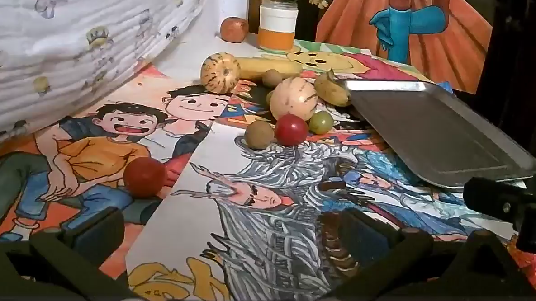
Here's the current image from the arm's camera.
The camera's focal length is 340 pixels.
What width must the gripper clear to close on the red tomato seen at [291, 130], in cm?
Roughly 3.2cm.
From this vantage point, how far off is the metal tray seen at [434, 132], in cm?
It's 37.9cm away.
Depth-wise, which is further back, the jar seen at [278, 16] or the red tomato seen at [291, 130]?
The jar is further.
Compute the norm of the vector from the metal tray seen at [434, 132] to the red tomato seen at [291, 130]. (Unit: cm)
About 21.8cm apart.
